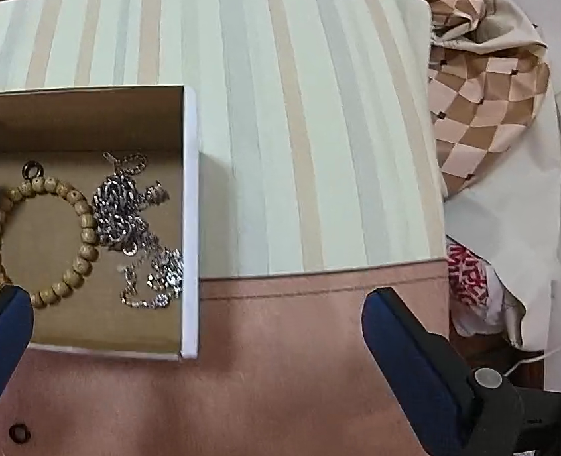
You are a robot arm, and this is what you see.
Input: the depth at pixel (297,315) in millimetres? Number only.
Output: 231
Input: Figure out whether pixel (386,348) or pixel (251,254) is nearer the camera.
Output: pixel (386,348)
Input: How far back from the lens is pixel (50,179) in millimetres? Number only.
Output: 212
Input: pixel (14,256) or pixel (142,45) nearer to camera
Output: pixel (14,256)
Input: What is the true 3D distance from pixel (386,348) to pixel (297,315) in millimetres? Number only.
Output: 130
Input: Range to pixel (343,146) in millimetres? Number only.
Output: 261
